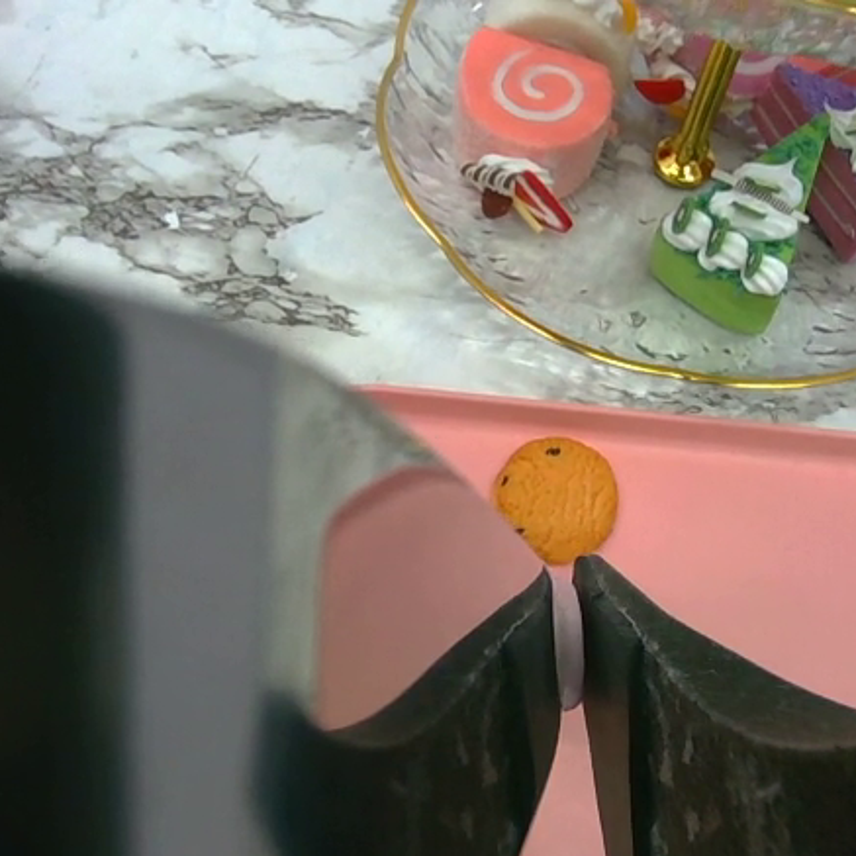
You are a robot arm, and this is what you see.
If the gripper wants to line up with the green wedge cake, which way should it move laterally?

Right

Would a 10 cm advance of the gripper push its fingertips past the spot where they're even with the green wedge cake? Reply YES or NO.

NO

